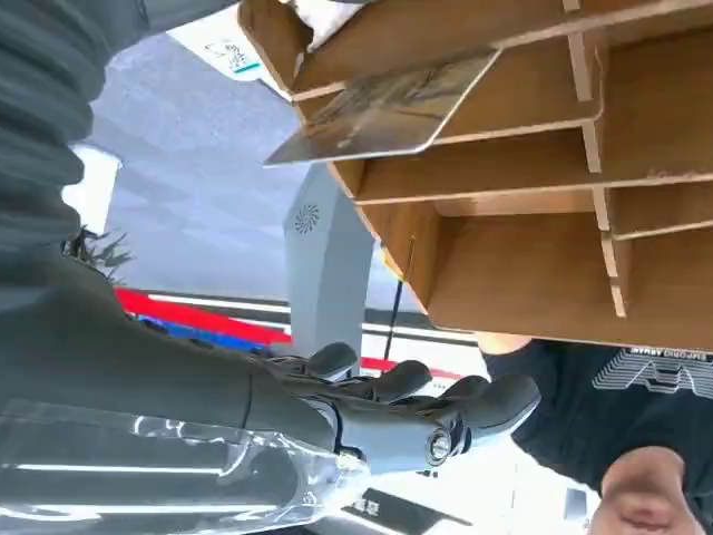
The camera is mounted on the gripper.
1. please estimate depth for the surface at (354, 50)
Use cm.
~16.2 cm
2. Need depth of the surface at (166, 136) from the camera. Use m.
~2.271 m
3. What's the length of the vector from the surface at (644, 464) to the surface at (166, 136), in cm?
~222.6 cm
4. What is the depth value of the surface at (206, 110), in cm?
~196.5 cm
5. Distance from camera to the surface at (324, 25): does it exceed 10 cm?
yes
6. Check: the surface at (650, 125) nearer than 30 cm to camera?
yes
